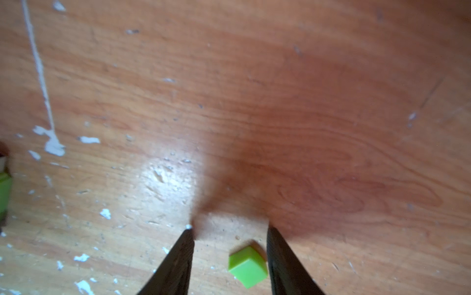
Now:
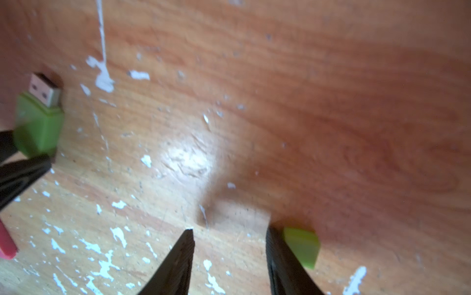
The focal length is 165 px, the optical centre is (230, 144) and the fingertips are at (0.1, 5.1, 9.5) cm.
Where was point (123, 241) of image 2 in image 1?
[90, 293]
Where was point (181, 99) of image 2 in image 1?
[132, 158]
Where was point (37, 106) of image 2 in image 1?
out of view
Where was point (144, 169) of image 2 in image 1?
[104, 221]
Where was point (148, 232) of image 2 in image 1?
[116, 279]
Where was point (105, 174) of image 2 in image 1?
[63, 231]
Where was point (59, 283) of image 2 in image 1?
out of view
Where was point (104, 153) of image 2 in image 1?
[60, 211]
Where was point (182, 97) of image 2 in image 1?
[133, 156]
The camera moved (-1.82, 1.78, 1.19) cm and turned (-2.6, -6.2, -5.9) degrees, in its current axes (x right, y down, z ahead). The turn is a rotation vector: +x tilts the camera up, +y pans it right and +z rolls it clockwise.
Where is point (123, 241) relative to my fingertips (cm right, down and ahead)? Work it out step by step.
In image 1: (90, 293)
Lens distortion: small, but non-square pixels can throw off triangulation
Depth ≈ 12.8 cm
Right of the camera ≈ -8.3 cm
Down from the camera ≈ 7.0 cm
From the fingertips = (right, down, depth) - fingertips = (-8.3, 7.0, 12.8) - (0.1, 5.1, 9.5) = (-8.4, 1.9, 3.3) cm
Between the fingers? no
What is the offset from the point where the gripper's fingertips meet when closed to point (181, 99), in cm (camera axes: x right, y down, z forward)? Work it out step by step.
In image 1: (132, 158)
Lens distortion: small, but non-square pixels can throw off triangulation
Depth ≈ 7.9 cm
Right of the camera ≈ -2.4 cm
Down from the camera ≈ -2.0 cm
From the fingertips = (right, down, depth) - fingertips = (-2.4, -2.0, 7.9) - (0.1, 5.1, 9.5) = (-2.5, -7.1, -1.6) cm
Between the fingers? no
